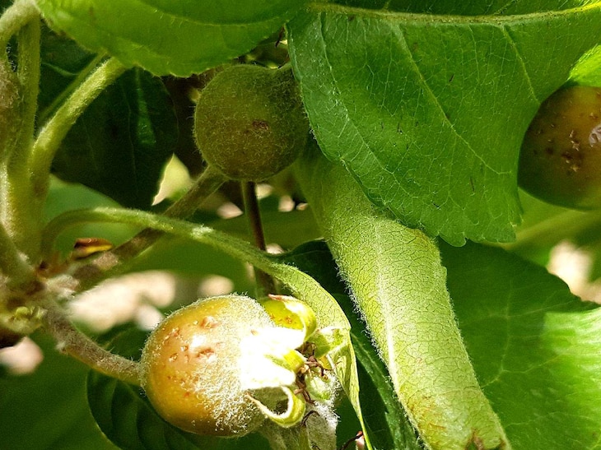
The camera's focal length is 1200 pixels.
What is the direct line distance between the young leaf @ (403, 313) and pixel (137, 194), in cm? 6.8
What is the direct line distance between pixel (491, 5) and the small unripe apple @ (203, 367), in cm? 5.6
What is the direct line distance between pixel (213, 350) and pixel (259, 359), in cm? 0.6
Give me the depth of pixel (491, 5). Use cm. 14.7
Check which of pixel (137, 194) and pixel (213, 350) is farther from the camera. pixel (137, 194)
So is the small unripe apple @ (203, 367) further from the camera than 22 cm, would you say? no
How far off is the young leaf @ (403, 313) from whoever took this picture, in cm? 13.9
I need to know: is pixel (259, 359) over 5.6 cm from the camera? yes
